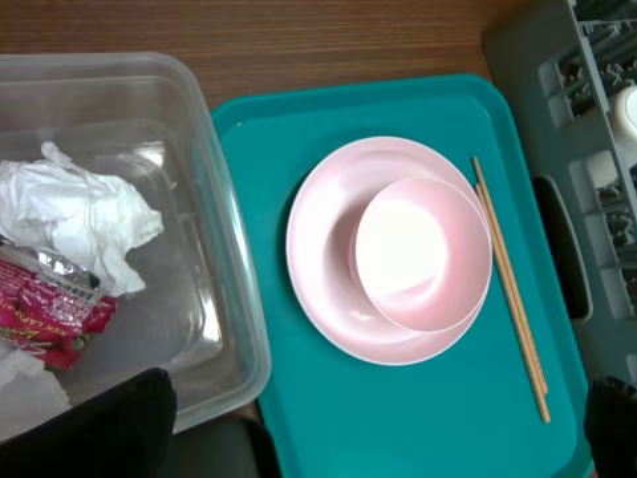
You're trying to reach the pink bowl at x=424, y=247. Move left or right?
Right.
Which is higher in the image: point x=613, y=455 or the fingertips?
The fingertips.
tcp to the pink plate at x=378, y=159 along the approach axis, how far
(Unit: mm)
285 millimeters.
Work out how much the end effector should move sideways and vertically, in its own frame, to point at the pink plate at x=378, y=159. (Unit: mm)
Left: 3 millimeters and down: 28 millimeters.
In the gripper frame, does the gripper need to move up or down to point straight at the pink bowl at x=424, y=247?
Down.
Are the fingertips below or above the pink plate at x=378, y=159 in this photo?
Below.
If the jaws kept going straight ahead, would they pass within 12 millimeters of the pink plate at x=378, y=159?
No.
